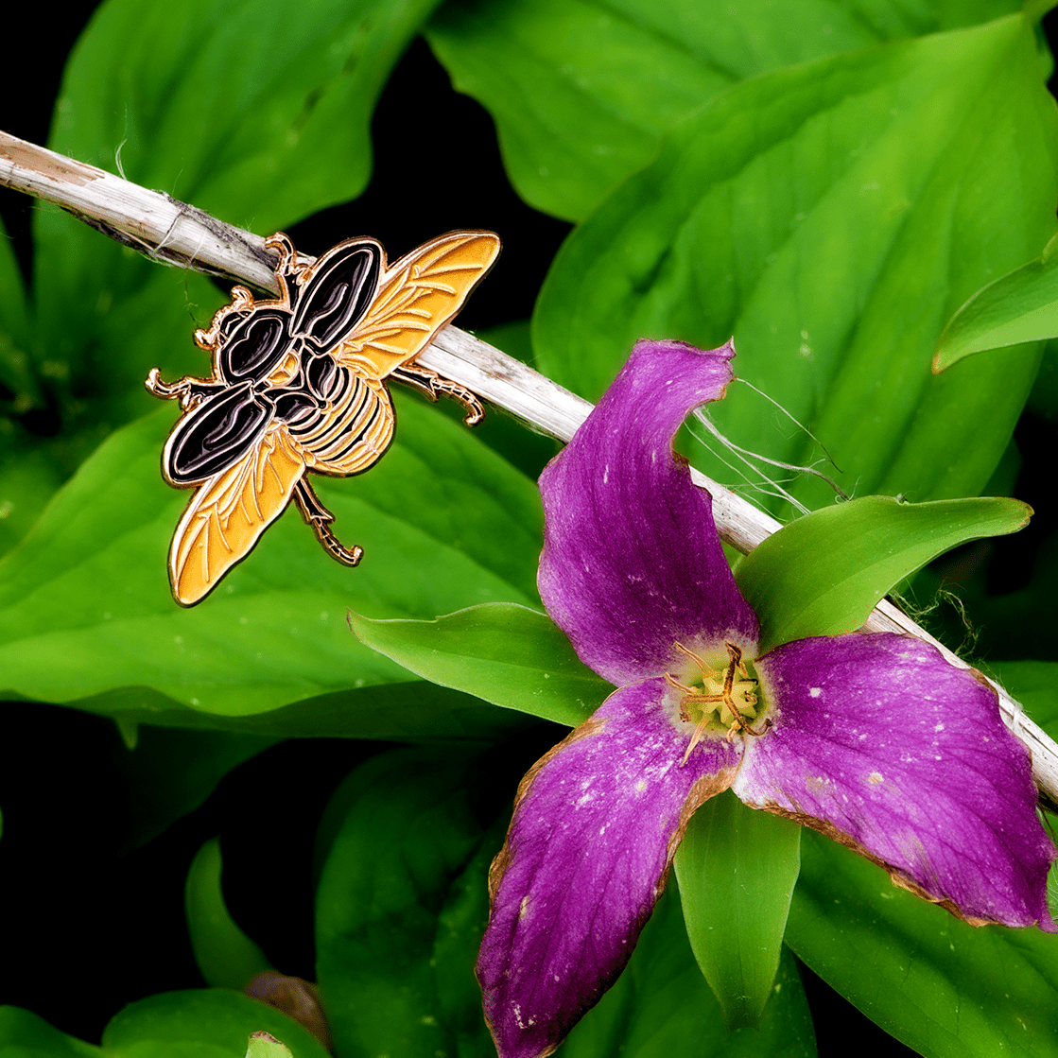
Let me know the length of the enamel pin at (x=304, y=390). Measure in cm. 5.0
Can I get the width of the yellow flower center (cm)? 1.1
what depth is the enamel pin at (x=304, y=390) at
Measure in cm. 17.8
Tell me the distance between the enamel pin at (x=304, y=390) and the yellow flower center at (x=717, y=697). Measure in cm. 5.7
